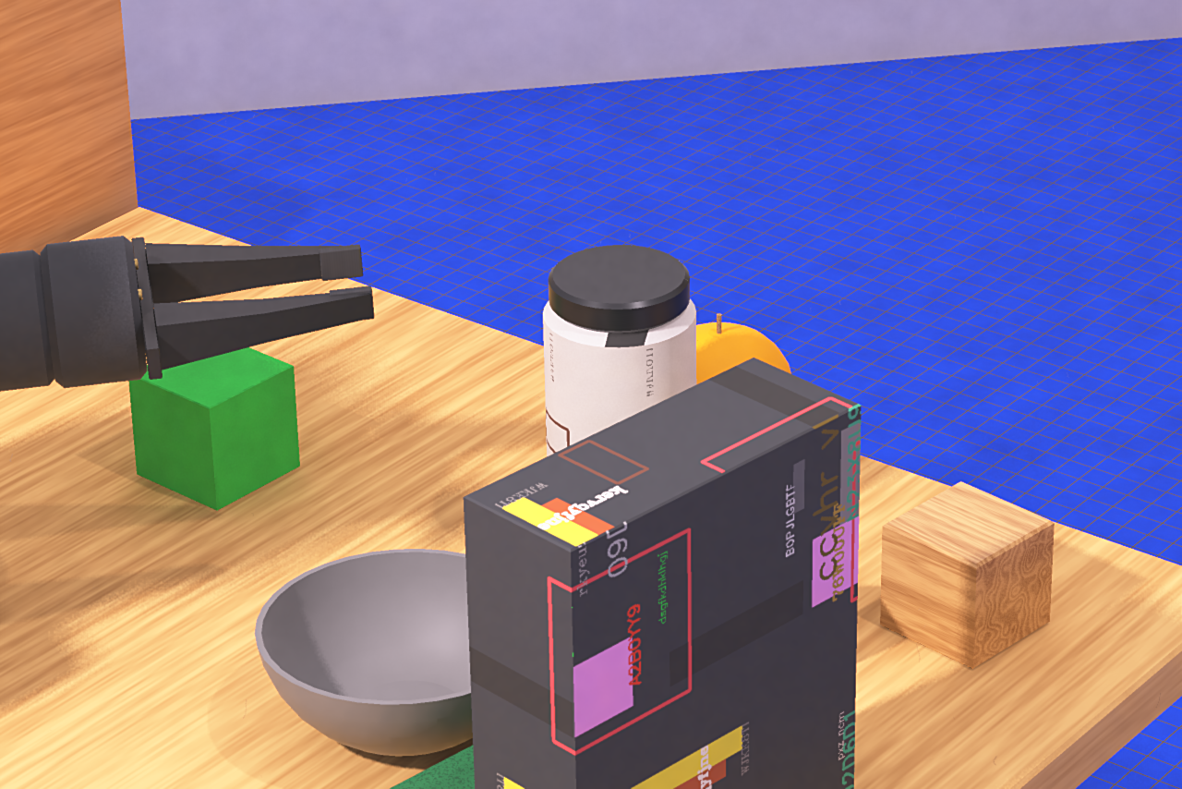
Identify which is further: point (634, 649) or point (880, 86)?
point (880, 86)

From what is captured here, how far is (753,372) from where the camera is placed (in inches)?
59.04

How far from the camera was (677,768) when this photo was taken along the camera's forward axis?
1.469 meters

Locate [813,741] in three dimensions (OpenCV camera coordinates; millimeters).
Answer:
(92, 144, 1529)

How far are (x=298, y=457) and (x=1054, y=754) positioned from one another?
439mm

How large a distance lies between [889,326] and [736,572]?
2447 mm

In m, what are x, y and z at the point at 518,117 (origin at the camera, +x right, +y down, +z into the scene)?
(-0.086, -0.330, 4.382)

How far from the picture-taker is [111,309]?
1.615 meters

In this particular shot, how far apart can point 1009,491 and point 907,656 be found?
190.9 cm

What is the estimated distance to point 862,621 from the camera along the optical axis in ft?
5.596

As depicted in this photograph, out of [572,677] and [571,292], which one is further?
[571,292]

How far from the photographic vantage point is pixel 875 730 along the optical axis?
162.5 cm

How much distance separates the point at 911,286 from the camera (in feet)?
13.007

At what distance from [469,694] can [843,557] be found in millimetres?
179

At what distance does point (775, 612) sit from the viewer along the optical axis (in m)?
1.480

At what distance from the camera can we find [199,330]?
161.0 cm

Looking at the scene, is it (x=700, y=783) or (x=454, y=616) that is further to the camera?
(x=454, y=616)
